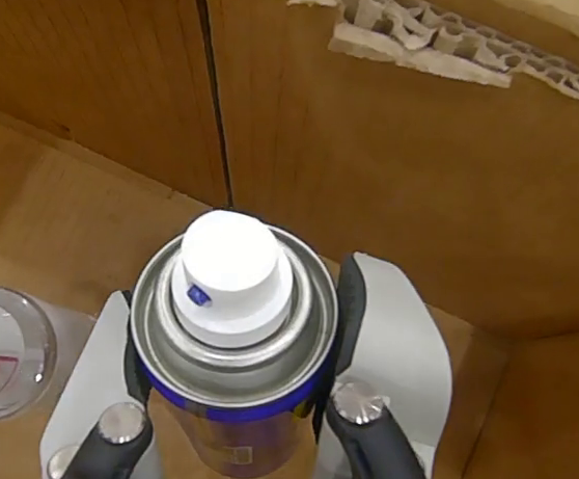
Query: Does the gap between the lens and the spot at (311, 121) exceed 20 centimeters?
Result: Nope.
